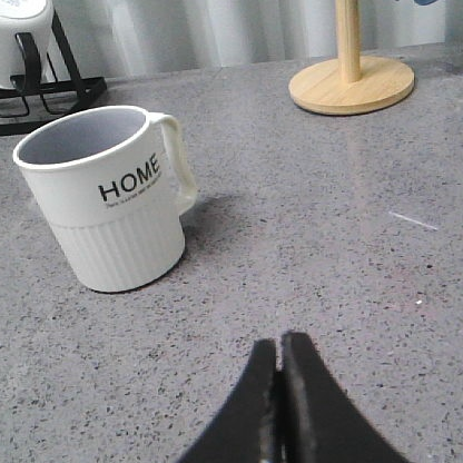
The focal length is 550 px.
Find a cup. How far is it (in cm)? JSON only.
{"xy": [91, 165], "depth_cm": 30.2}
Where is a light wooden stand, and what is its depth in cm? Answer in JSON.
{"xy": [354, 84], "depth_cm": 55.4}
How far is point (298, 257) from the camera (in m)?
0.36
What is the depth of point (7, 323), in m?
0.35
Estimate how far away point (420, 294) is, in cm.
31.1
